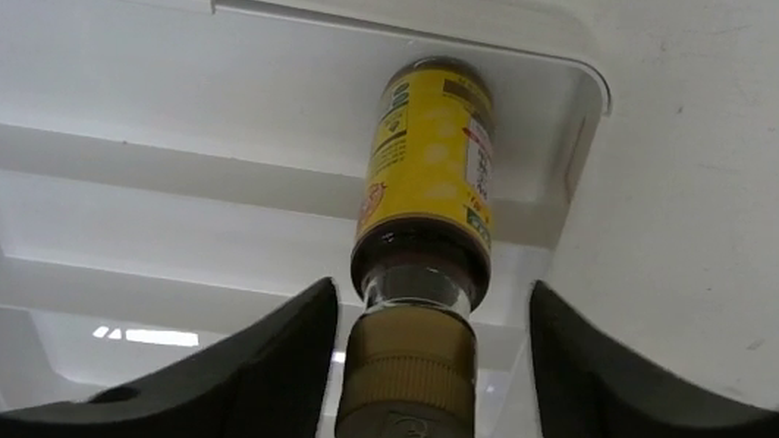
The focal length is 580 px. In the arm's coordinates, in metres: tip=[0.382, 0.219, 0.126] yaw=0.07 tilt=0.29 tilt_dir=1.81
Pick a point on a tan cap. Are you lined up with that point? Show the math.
Tan cap: pixel (408, 393)
Where the gripper would land: (432, 292)
Error right in the picture ~ 0.000 m
Error up in the picture ~ 0.013 m (measured parallel to the ground, though from here the point appears below the landing spot)
Picture right, in the arm's axes = (cos(yaw), sin(yaw)) = (cos(0.07), sin(0.07)) = (0.998, 0.070)
Picture up, in the arm's axes = (-sin(yaw), cos(yaw)) = (-0.070, 0.998)
Move = error right * picture right + error up * picture up = 0.000 * (0.998, 0.070) + 0.013 * (-0.070, 0.998) = (-0.001, 0.013) m
New position = tip + move = (0.382, 0.219) + (-0.001, 0.013) = (0.381, 0.232) m
Length of the move = sqrt((-0.001)**2 + 0.013**2) = 0.013 m
Lined up (within 0.02 m)? 0.013 < 0.02, so yes
